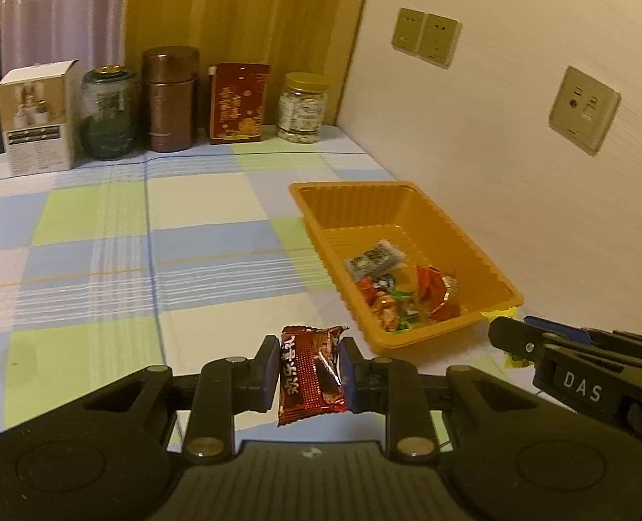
1. Please tell me the depth of the red snack at (311, 371) as seen from the camera. (Unit: cm) Tell me briefly.
That's 14.6 cm.
2. Please tell me the depth of the spot at (478, 346) as seen from the camera. (Unit: cm) Tell me briefly.
That's 40.5 cm.
3. Please tell me the depth of the spot at (250, 220) as seen from the camera. (Unit: cm) Tell me briefly.
That's 50.9 cm.
4. Please tell me the depth of the spot at (476, 383) as seen from the camera. (Unit: cm) Tell me briefly.
That's 8.7 cm.
5. Please tell me the depth of the spot at (23, 152) as seen from the camera. (Unit: cm) Tell me briefly.
That's 45.1 cm.
6. Please tell me the depth of the spot at (168, 253) as seen from the camera. (Unit: cm) Tell me briefly.
That's 42.7 cm.
7. Guess how far the spot at (146, 87) is from the lens. (Unit: cm) Tell me briefly.
Somewhere near 54.4 cm.
8. Where along the depth axis is the spot at (96, 371), counting from the camera? (Unit: cm) Tell me briefly.
28.5 cm.
